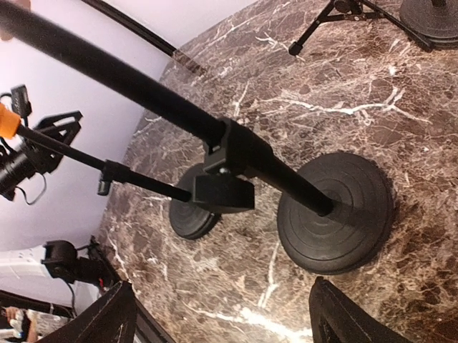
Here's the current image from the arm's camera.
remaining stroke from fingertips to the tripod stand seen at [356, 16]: 9 inches.
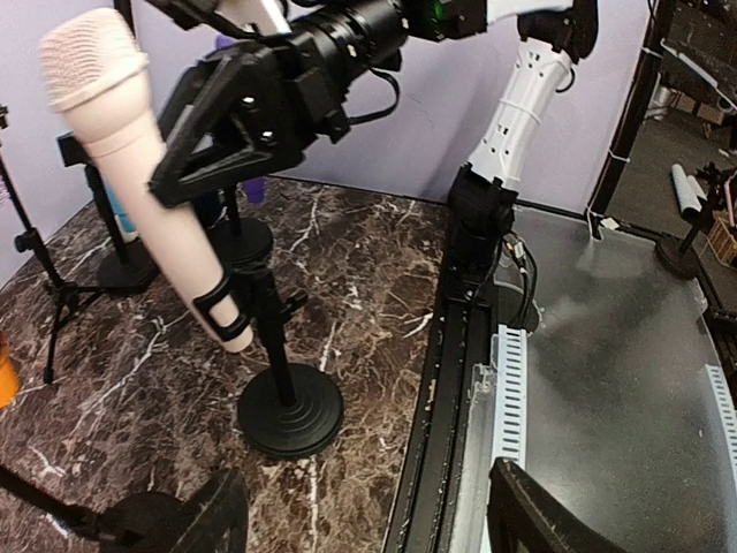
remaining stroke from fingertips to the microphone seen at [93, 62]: 3 inches.
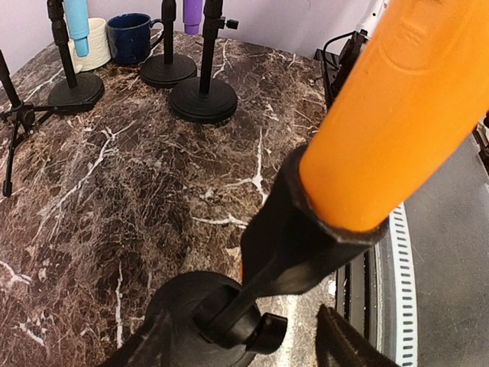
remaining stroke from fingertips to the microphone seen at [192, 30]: 15 inches.
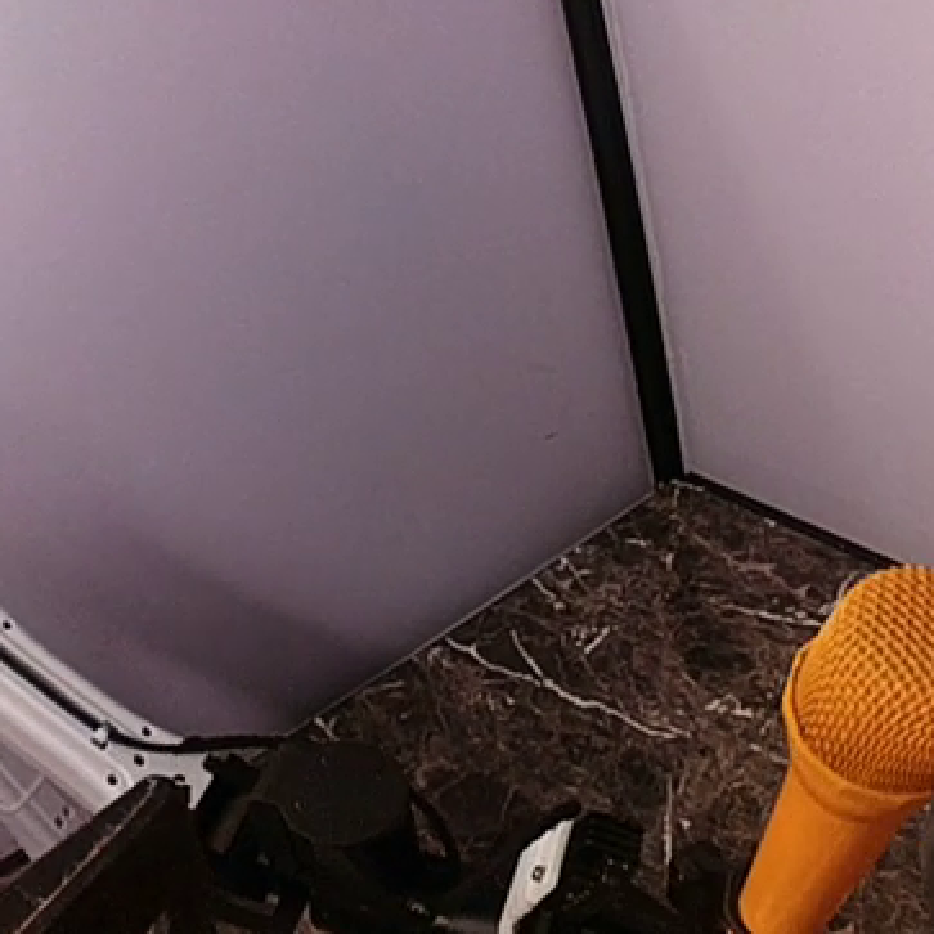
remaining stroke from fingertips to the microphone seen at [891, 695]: 2 inches.
